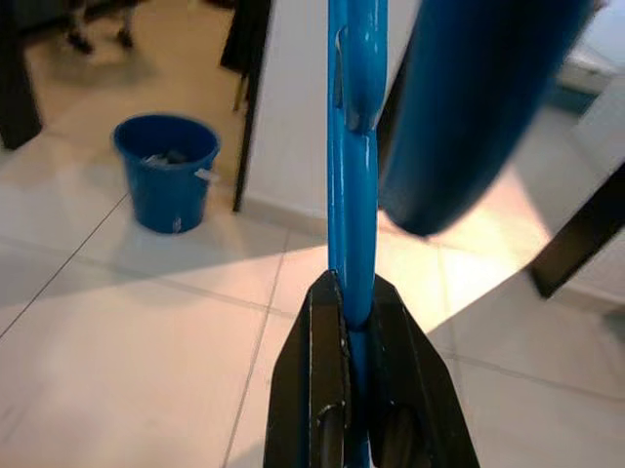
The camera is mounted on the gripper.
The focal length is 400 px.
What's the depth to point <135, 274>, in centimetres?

100.1 cm.

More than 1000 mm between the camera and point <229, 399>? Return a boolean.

False

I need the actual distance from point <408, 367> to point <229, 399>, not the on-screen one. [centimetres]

88.4 cm.

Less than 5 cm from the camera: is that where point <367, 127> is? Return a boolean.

False

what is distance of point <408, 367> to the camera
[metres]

0.069 m.

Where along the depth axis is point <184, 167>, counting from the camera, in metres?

0.966 m.

